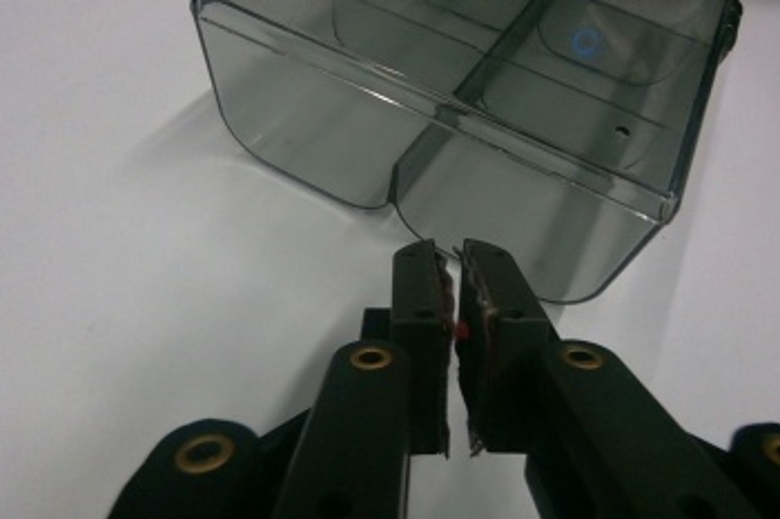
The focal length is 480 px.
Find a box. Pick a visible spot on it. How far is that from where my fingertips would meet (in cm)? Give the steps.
Where the fingertips would meet: at (447, 295), depth ~ 11.2 cm
Box: at (466, 110), depth ~ 10.1 cm
Ahead = object depth - fingertip depth = 10.1 - 11.2 = -1.1 cm
Right of the fingertips ~ 0.3 cm
Down from the fingertips ~ -3.9 cm
Total distance = sqrt(ahead**2 + right**2 + down**2) = sqrt((-1.1)**2 + 0.3**2 + (-3.9)**2) = 4.1 cm
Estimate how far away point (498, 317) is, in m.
0.076
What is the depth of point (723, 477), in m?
0.050
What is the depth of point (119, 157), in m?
0.148
